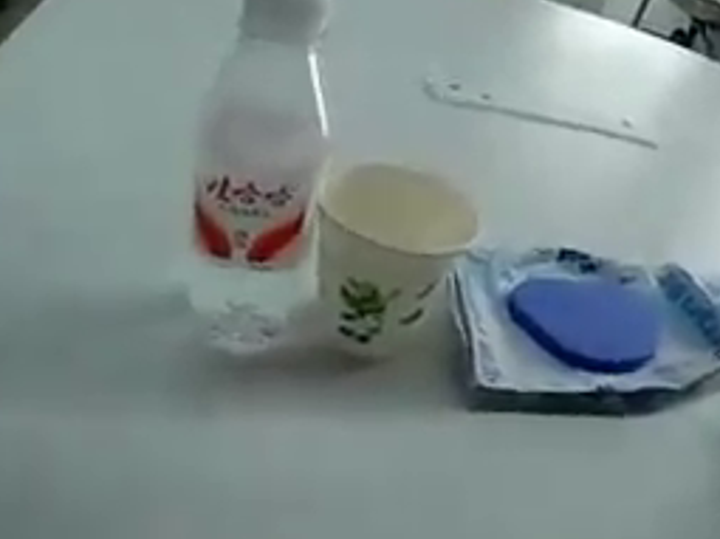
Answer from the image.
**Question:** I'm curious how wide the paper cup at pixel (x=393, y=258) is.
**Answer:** 0.060m or so.

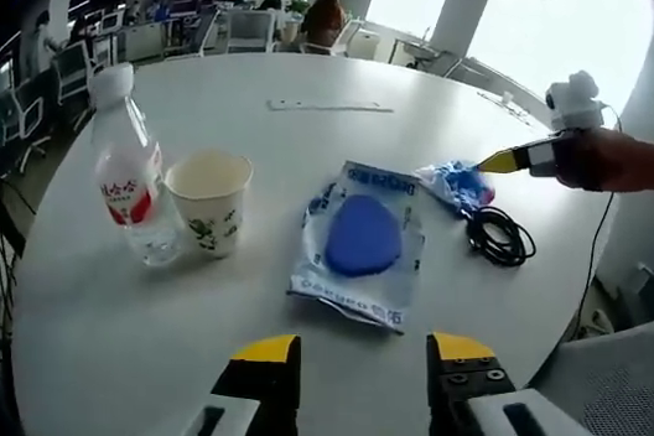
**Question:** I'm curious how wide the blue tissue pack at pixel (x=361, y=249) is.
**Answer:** 0.121m or so.

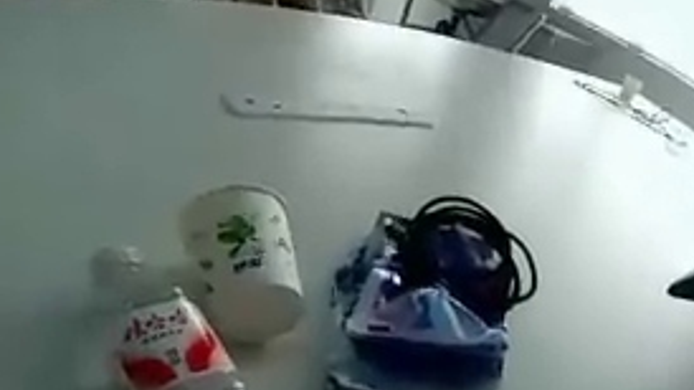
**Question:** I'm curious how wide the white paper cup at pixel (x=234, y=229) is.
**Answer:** 0.055m or so.

